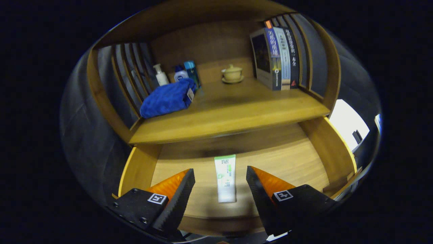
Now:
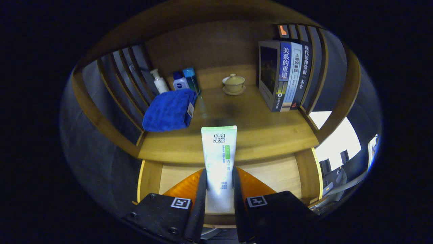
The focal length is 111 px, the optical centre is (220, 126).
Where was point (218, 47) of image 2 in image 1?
[214, 43]
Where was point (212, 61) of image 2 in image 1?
[210, 56]
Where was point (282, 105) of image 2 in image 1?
[282, 83]
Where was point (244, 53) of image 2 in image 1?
[239, 47]
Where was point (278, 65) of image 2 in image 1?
[268, 45]
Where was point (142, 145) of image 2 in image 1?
[136, 131]
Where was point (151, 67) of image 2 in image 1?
[154, 63]
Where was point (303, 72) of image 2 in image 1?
[292, 51]
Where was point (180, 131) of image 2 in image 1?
[179, 112]
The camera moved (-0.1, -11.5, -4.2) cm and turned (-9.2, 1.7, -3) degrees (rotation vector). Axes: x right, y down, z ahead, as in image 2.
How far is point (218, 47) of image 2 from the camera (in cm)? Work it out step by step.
In image 1: (214, 43)
Lens distortion: too large to triangulate
Depth ≈ 32.1 cm
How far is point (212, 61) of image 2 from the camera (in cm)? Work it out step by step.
In image 1: (210, 56)
Lens distortion: too large to triangulate
Depth ≈ 37.3 cm
